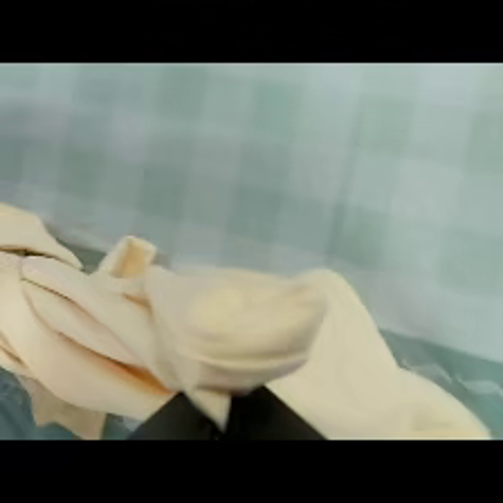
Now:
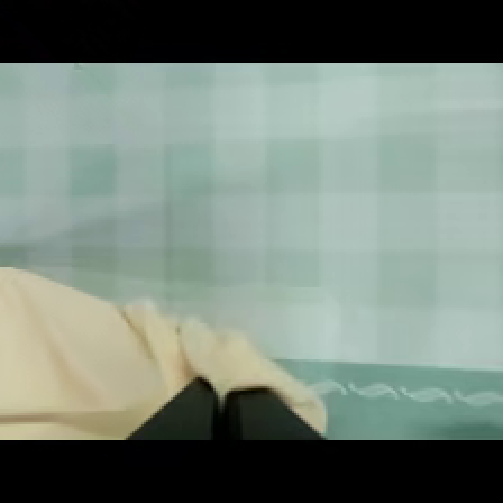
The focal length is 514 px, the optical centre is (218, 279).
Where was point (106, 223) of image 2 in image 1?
[268, 166]
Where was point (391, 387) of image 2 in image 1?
out of view
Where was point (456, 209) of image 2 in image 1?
out of view
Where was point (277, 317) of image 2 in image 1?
[430, 301]
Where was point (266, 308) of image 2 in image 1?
[420, 289]
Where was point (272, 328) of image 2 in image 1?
[422, 311]
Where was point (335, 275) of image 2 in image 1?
out of view
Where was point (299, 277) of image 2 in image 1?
[466, 264]
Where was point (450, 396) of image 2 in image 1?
out of view
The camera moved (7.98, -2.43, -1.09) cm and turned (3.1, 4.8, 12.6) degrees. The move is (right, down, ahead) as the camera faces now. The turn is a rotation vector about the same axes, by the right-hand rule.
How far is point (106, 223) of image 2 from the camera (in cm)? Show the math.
Same point in image 1: (268, 166)
Lens distortion: small
Without the rotation = (268, 166) rotated by (-3.1, -4.8, -12.6) degrees = (202, 192)
Disparity in x = 202 - 106 = 96 px
Pixels from centre = 202 - 218 = -16 px
Depth = (focal length · move right - pixels from centre · move ahead) / disparity = (514 · 7.98 - (-16) · (-1.09)) / 96 = (4101.72 - 17.44) / 96 = 4084.28 / 96 = 42.5 cm
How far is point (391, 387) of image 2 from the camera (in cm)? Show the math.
Same point in image 1: out of view, so can't triangulate
Estimated depth ≈ 38.4 cm
